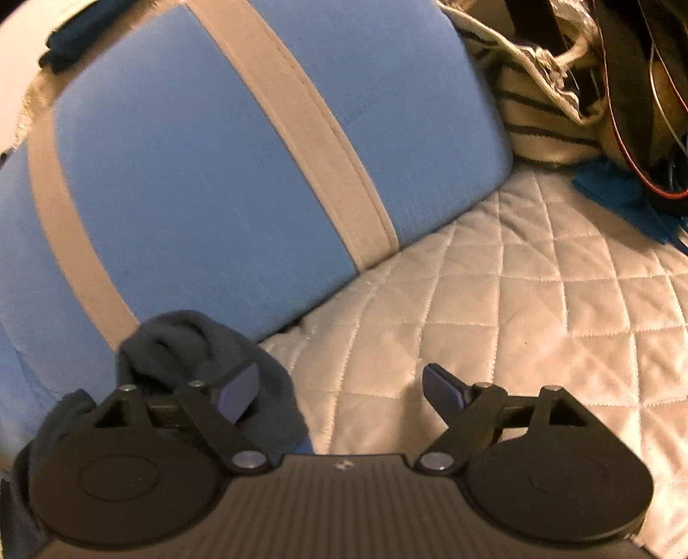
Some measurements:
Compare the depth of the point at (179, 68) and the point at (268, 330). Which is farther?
The point at (268, 330).
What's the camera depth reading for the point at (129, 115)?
6.8 in.
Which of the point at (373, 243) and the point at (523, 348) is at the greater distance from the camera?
The point at (373, 243).
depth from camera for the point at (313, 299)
10.3 in.
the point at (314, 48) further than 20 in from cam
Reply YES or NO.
NO.
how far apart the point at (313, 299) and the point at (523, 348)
6.5 in.
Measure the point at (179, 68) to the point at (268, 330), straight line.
9.0 in.
